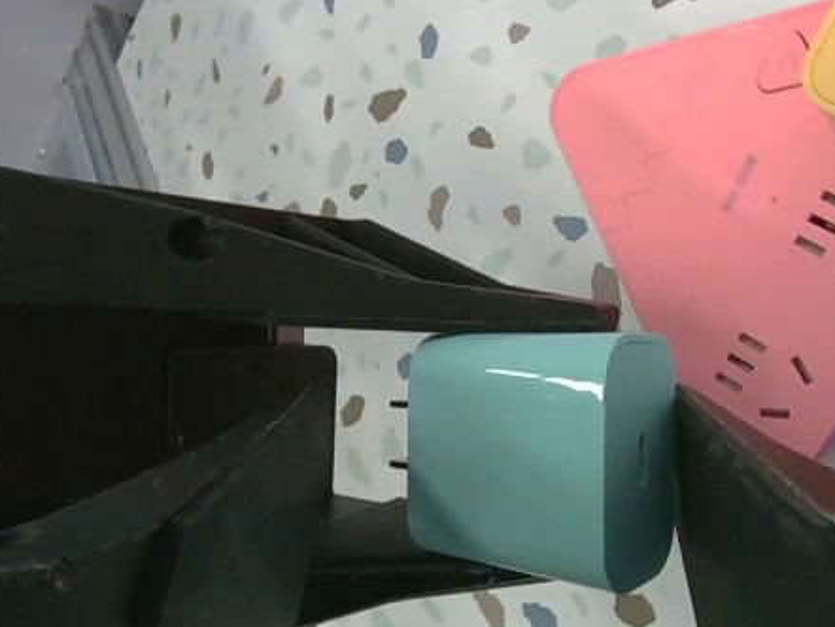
If a bug swapped left and right in a detector, which object would it wrongly call the left one, the teal plug or the pink triangular power strip?
A. the teal plug
B. the pink triangular power strip
=> B. the pink triangular power strip
If a card slides sideways across the lens and the teal plug is still visible after the pink triangular power strip is hidden, which side did the card come from, left or right?
A. right
B. left
=> A. right
In a depth map where nearer surfaces are rendered brighter, which of the pink triangular power strip or the teal plug would appear brighter?
A. the pink triangular power strip
B. the teal plug
=> B. the teal plug
